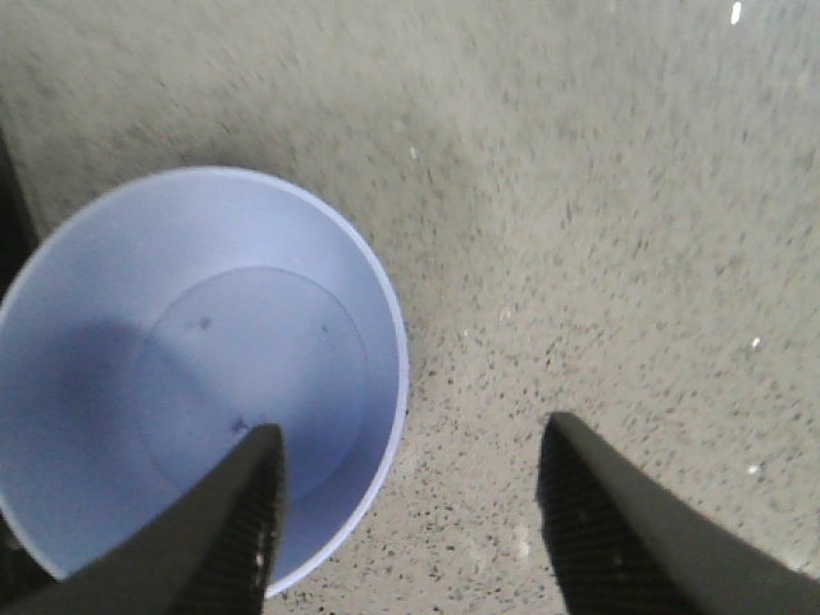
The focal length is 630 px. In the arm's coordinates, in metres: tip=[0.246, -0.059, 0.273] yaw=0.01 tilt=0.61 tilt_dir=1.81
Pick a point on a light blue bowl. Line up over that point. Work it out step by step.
Light blue bowl: at (206, 306)
Where the gripper would land: (474, 450)
Gap right in the picture ≈ -0.110 m
Gap up in the picture ≈ 0.064 m
Picture right, in the arm's axes = (cos(yaw), sin(yaw)) = (cos(0.01), sin(0.01)) = (1.000, 0.010)
Picture up, in the arm's axes = (-sin(yaw), cos(yaw)) = (-0.010, 1.000)
Move = gap right * picture right + gap up * picture up = -0.110 * (1.000, 0.010) + 0.064 * (-0.010, 1.000) = (-0.111, 0.063) m
New position = tip + move = (0.246, -0.059) + (-0.111, 0.063) = (0.135, 0.004) m
Distance to move = sqrt((-0.111)^2 + 0.063^2) = 0.128 m
Already lined up (within 0.02 m)? 0.128 >= 0.02, so no
